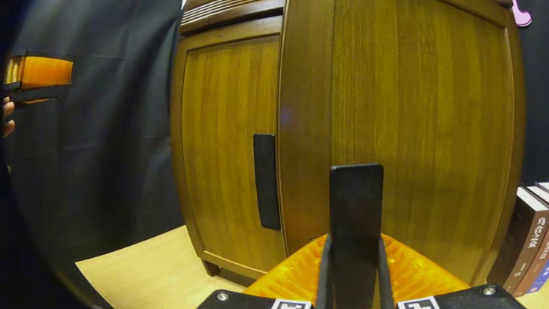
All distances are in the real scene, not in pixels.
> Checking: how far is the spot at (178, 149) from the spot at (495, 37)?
Roughly 52.9cm
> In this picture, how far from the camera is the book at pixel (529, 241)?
Roughly 21.1cm
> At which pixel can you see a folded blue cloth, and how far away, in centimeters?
Not in frame
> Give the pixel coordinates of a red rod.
Not in frame
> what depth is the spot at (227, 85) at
Roughly 36.7cm
